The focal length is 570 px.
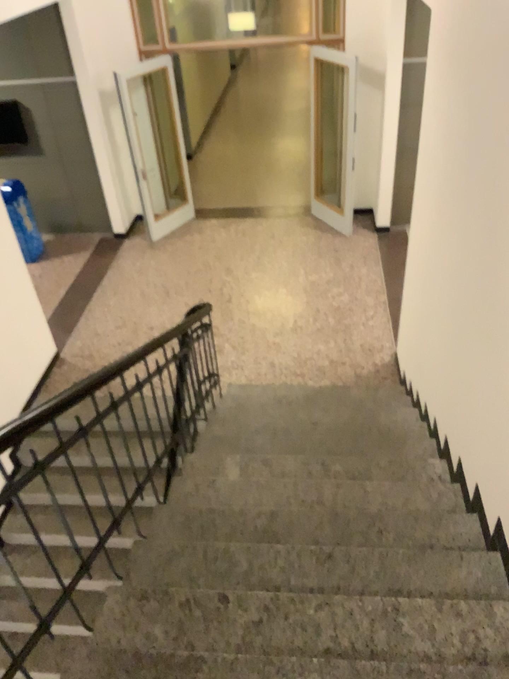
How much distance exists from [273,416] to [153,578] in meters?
2.21

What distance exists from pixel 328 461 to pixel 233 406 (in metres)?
1.41

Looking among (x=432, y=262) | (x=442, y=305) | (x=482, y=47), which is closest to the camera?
(x=482, y=47)

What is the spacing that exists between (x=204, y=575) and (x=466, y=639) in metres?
1.02

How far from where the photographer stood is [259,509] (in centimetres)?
288

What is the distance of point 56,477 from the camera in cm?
200

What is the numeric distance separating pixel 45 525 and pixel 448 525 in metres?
1.80

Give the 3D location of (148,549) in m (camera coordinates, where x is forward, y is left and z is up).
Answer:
(2.52, 0.47, -0.96)

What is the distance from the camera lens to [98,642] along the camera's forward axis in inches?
74.4

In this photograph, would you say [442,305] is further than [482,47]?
Yes

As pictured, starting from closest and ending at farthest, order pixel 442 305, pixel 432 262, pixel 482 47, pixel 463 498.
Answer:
1. pixel 482 47
2. pixel 463 498
3. pixel 442 305
4. pixel 432 262

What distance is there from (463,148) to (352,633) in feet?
7.36

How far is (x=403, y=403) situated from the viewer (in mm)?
4621

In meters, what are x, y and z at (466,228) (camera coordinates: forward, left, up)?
(2.78, -1.05, 0.51)

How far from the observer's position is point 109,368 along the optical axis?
230 cm

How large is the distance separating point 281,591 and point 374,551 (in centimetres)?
48

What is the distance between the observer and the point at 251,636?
2.02m

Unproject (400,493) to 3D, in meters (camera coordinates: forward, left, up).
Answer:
(3.02, -0.79, -0.86)

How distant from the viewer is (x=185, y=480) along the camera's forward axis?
3.28 meters

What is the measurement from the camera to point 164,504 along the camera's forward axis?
2969mm

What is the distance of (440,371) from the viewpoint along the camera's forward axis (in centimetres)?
332
